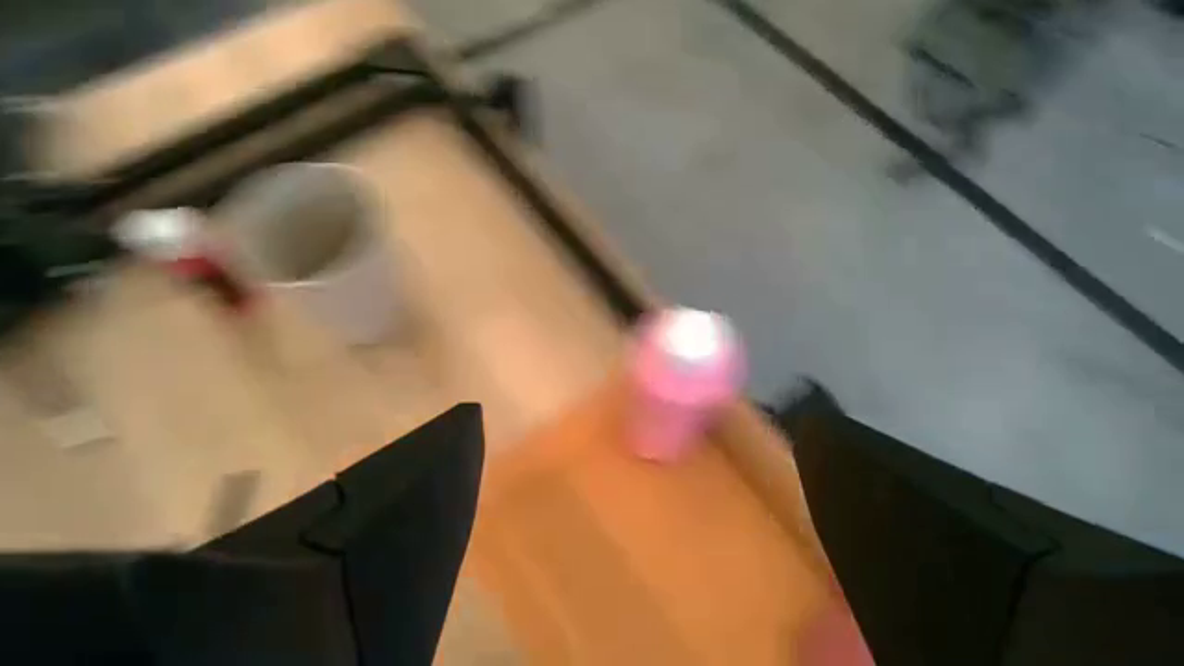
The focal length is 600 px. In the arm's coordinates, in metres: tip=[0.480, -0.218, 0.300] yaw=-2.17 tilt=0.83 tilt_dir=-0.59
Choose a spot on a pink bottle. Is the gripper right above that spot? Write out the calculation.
Pink bottle: pixel (689, 357)
Spot straight below the gripper: (608, 575)
Offset right in the image ≈ 0.036 m
Offset up in the image ≈ 0.084 m
Image right, in the arm's axes = (cos(yaw), sin(yaw)) = (cos(-2.17), sin(-2.17)) = (-0.564, -0.826)
Image up, in the arm's axes = (-sin(yaw), cos(yaw)) = (0.826, -0.564)
Move = offset right × image right + offset up × image up = 0.036 × (-0.564, -0.826) + 0.084 × (0.826, -0.564) = (0.049, -0.077) m
Target = tip + move = (0.480, -0.218) + (0.049, -0.077) = (0.529, -0.295) m
Distance to move = √(0.049² + (-0.077)²) = 0.091 m
Lined up (within 0.02 m)? 0.091 ≥ 0.02, so no
